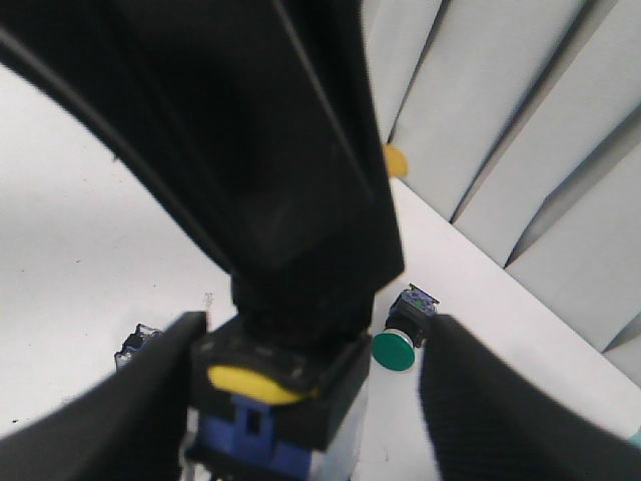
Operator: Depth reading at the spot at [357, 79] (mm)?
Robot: 66 mm
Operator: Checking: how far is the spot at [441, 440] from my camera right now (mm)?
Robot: 110 mm
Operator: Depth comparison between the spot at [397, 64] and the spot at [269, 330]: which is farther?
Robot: The spot at [397, 64]
